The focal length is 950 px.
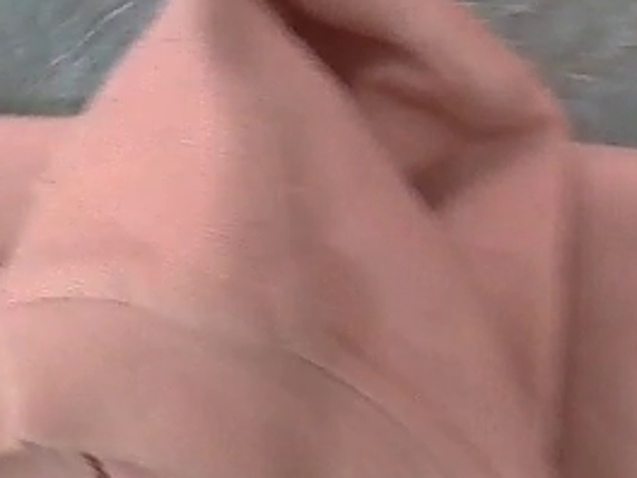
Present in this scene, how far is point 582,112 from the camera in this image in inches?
7.15

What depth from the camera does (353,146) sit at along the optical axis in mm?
142

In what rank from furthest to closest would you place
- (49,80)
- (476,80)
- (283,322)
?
(49,80) → (476,80) → (283,322)

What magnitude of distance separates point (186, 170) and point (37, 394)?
0.124ft

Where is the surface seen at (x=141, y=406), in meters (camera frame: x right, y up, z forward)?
(-0.024, -0.023, 0.131)

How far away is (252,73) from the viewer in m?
0.139

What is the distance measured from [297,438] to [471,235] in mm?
51

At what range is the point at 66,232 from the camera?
0.476 feet

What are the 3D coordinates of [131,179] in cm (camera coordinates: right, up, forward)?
(-2.7, 0.8, 14.0)

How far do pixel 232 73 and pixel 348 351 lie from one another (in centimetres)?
4.3

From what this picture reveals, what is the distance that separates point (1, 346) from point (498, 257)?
0.080 m

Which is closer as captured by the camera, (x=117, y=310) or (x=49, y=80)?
(x=117, y=310)

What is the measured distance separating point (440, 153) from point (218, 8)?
4.9 centimetres

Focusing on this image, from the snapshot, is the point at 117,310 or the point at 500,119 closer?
the point at 117,310

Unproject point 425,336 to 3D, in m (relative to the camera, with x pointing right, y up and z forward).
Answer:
(0.016, -0.014, 0.138)

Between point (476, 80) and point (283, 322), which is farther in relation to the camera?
point (476, 80)

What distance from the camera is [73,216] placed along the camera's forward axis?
146mm

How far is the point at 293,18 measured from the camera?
0.160 m

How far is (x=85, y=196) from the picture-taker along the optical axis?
145mm

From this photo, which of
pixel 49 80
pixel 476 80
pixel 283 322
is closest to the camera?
pixel 283 322

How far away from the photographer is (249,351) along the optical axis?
0.430 ft

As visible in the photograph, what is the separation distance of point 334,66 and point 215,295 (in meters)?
0.055

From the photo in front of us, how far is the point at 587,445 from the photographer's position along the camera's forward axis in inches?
6.31
